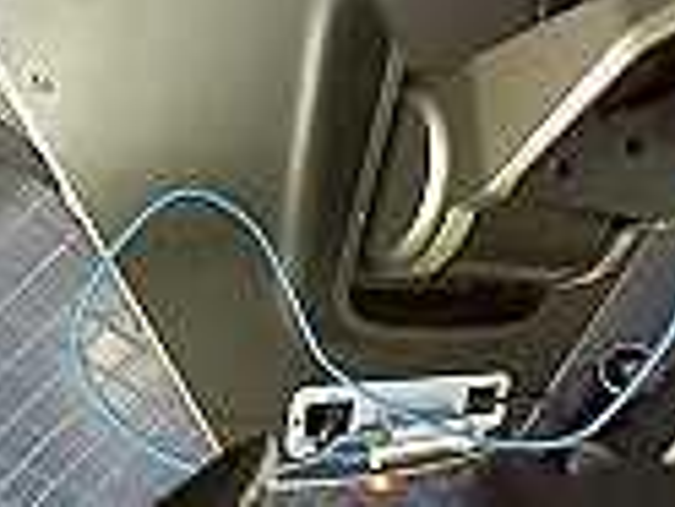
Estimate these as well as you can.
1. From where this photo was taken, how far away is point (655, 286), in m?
Looks like 1.189 m.
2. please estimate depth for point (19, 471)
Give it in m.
About 0.632 m from the camera.
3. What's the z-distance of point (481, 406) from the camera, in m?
0.447 m, roughly.
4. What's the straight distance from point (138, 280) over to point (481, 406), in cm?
The distance is about 32.2 cm.
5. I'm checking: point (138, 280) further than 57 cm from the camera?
No.
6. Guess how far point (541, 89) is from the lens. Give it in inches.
It's 9.0 in away.
